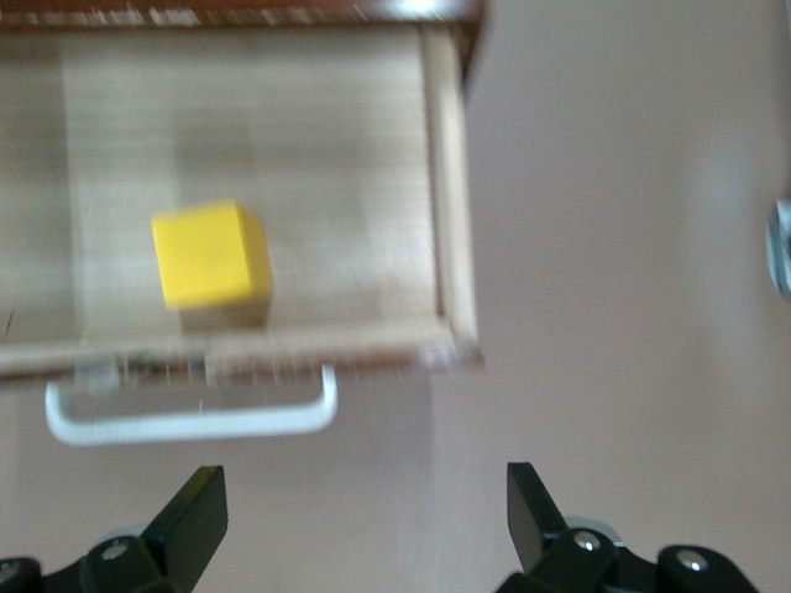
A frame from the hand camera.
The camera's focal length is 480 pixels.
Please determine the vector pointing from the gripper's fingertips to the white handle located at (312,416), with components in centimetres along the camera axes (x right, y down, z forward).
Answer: (-3.9, 0.8, 10.9)
